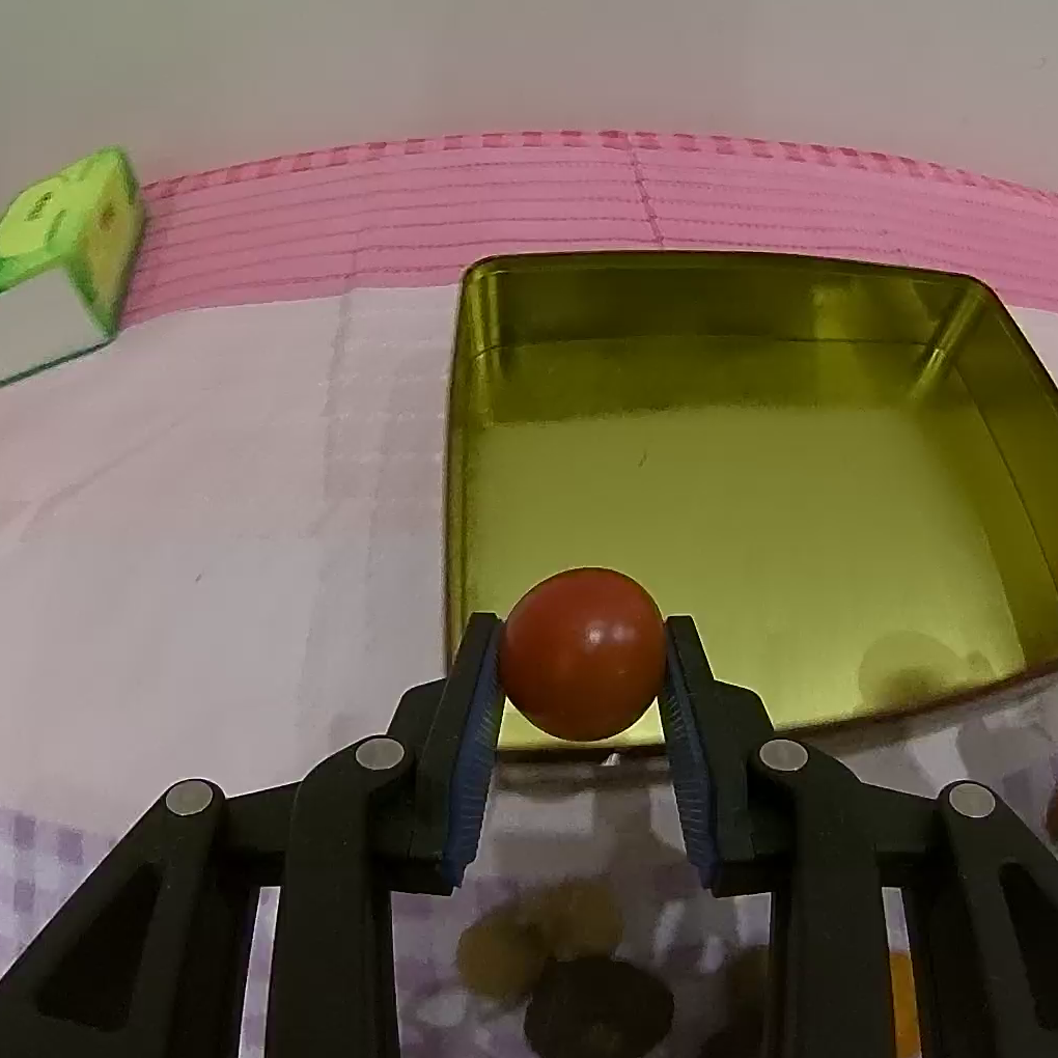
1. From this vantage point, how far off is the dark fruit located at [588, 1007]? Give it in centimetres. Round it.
11
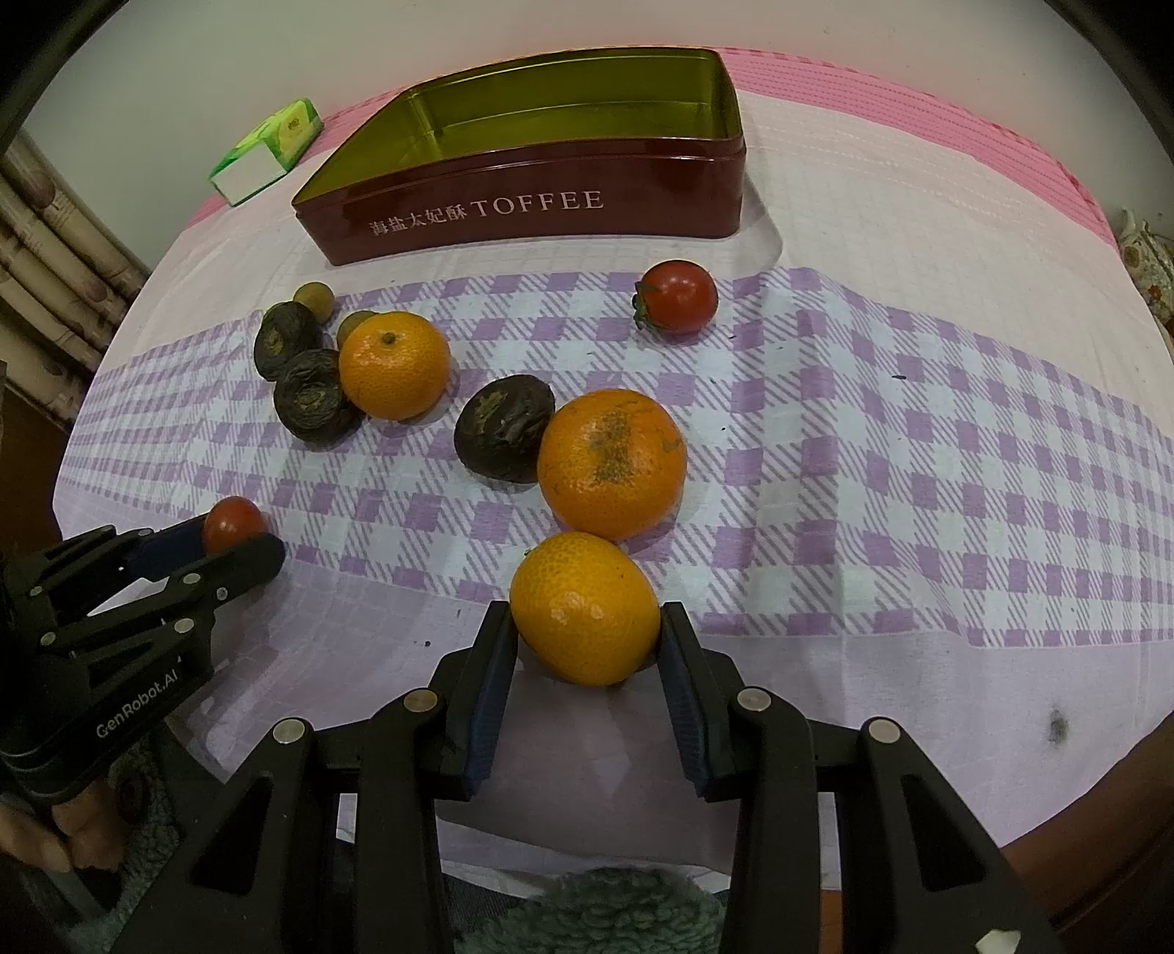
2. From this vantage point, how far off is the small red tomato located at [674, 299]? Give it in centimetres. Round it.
14
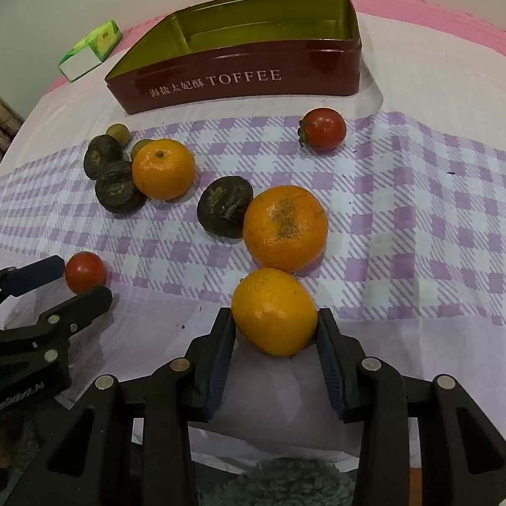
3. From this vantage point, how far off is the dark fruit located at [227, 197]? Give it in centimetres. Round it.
13
